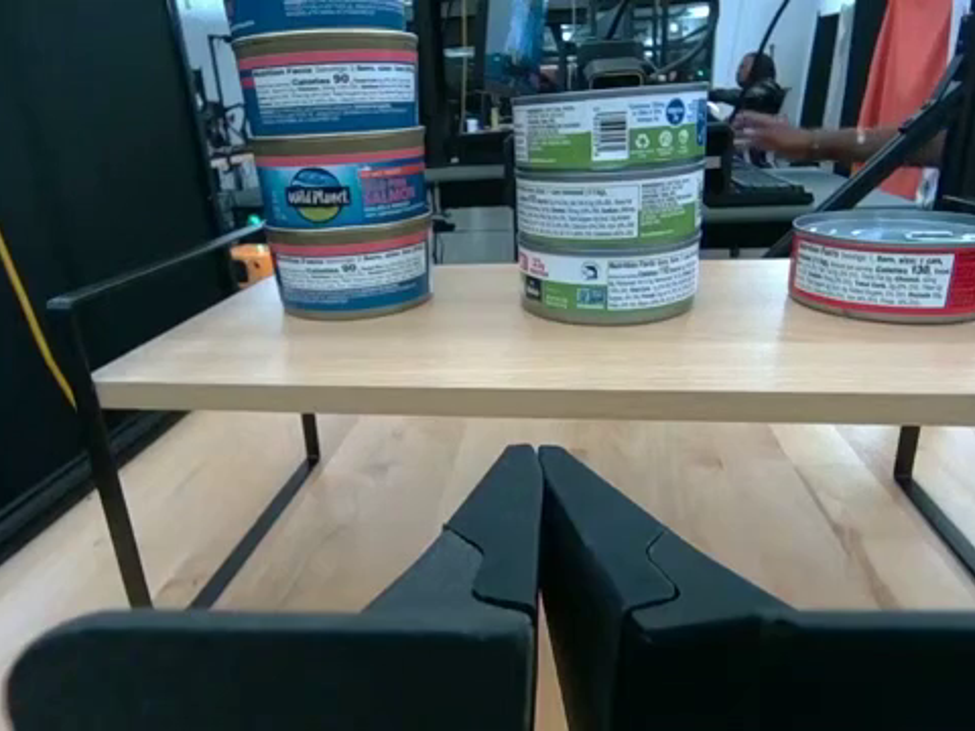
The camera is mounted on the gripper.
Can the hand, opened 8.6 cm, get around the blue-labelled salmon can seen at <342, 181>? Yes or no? Yes.
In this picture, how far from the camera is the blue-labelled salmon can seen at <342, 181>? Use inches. Its depth is about 12.0 in.
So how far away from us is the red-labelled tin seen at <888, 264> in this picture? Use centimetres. It's about 27.4 cm away.
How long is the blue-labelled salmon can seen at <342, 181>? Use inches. It's about 3.1 in long.
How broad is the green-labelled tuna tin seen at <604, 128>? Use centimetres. My estimate is 3.0 cm.
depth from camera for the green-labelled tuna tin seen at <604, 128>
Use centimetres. Around 26.6 cm.
